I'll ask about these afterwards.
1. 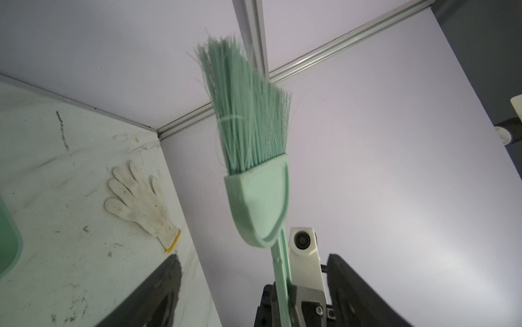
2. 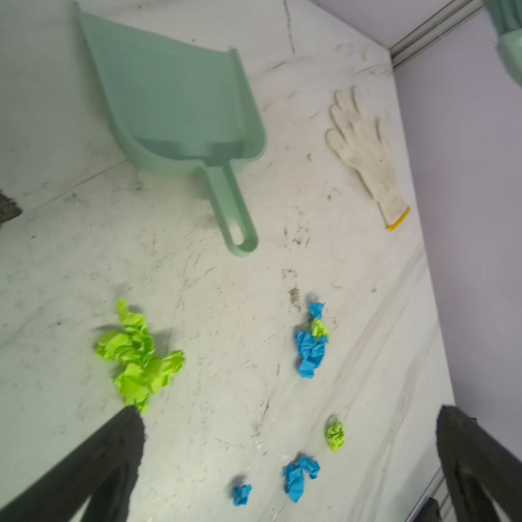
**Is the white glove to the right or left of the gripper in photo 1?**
Left

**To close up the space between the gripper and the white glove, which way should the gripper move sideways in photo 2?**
Right

